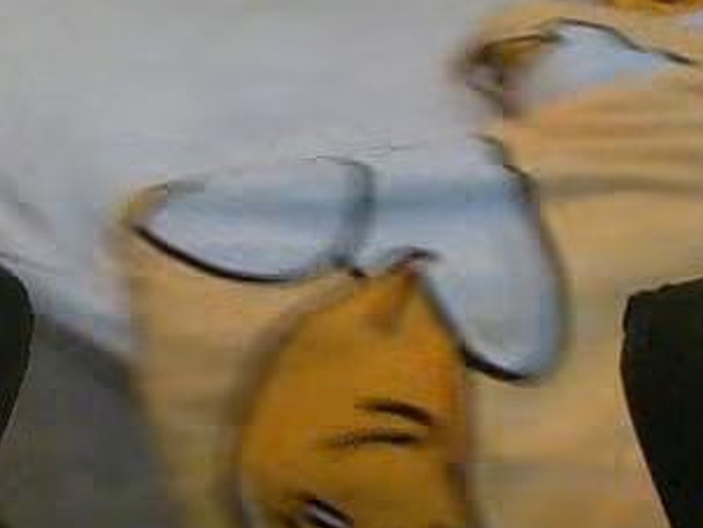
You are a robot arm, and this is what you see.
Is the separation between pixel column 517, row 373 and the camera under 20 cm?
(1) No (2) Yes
1
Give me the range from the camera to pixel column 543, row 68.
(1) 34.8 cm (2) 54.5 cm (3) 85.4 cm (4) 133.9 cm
2
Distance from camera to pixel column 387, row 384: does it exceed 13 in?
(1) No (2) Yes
2
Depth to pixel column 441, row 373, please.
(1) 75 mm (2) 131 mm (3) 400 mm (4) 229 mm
3
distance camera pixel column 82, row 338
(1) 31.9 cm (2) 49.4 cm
2
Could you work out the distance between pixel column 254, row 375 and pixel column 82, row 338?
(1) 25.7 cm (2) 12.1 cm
2
